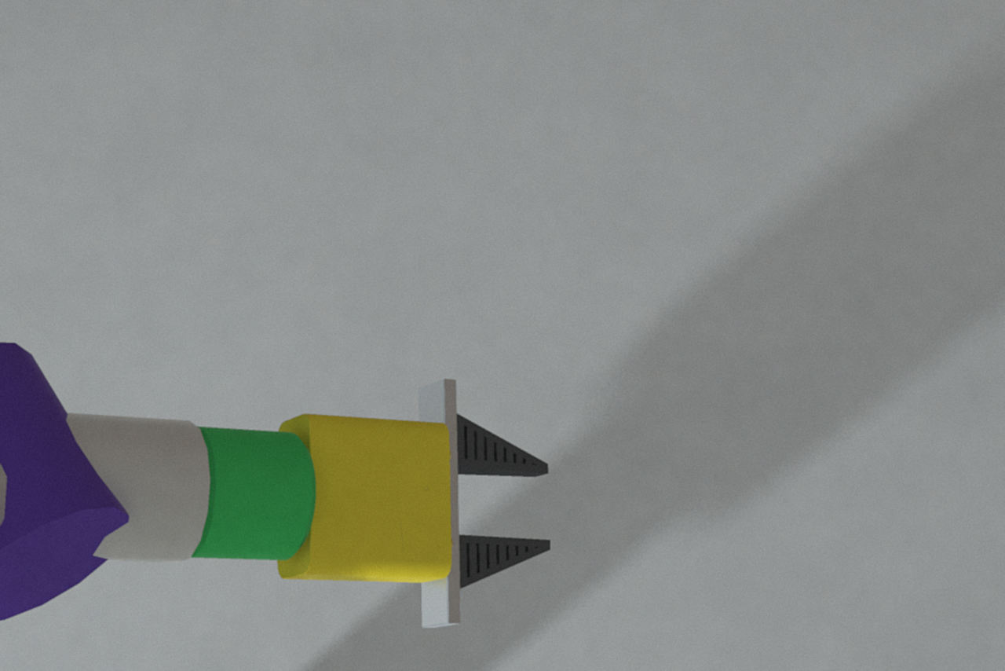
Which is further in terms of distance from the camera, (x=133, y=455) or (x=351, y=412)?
(x=351, y=412)

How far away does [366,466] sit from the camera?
767 mm

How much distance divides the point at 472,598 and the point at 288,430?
12.11 inches

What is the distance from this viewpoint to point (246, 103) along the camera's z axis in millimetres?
1179

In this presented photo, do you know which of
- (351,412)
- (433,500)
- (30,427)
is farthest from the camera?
(351,412)

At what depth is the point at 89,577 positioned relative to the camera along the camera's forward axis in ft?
3.480

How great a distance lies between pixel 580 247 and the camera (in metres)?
1.145

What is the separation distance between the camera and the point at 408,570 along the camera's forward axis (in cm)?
76.9

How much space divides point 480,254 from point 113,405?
0.715 feet

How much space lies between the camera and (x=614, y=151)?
1.170m

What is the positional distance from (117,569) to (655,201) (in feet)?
1.185

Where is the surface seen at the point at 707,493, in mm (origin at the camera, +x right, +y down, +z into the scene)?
(109, 84, 1086)

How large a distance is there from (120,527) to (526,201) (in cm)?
48.9

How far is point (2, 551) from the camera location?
26.42 inches

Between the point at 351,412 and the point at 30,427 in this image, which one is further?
the point at 351,412

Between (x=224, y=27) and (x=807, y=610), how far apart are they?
18.80 inches

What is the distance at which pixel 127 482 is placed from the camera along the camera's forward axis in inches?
27.95

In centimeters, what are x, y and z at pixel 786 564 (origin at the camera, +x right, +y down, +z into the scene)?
(14.9, 12.0, 107.0)

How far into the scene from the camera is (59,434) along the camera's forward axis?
2.298 ft

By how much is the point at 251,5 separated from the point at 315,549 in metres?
0.537

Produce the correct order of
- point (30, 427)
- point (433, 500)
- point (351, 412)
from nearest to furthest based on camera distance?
point (30, 427) < point (433, 500) < point (351, 412)

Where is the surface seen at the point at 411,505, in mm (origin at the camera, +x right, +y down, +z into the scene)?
(-35, 64, 773)

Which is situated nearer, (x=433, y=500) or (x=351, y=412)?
(x=433, y=500)
